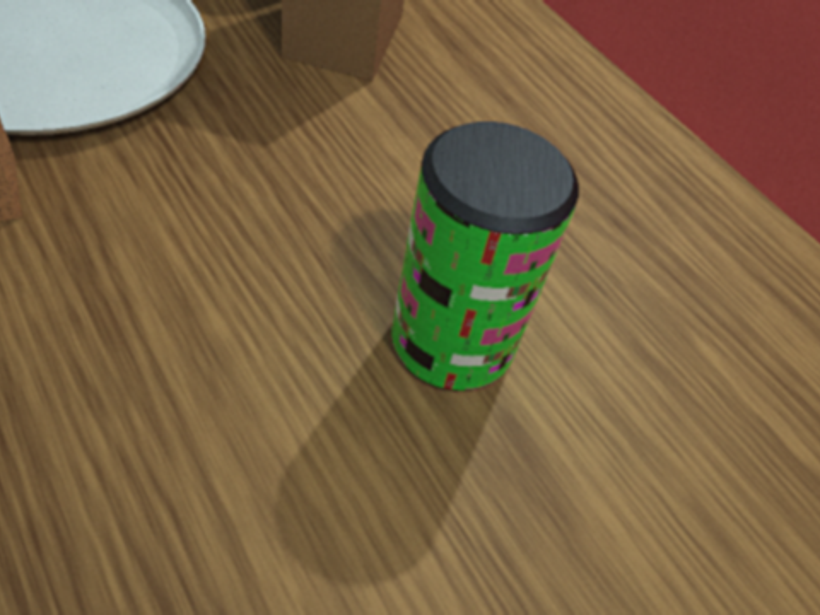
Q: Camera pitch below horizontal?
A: 51°
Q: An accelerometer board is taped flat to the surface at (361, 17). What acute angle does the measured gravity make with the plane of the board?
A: 0°
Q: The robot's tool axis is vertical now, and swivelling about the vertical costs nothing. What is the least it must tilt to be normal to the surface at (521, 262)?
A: 90°
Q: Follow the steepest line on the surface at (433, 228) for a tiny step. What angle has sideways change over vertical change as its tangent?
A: 0°
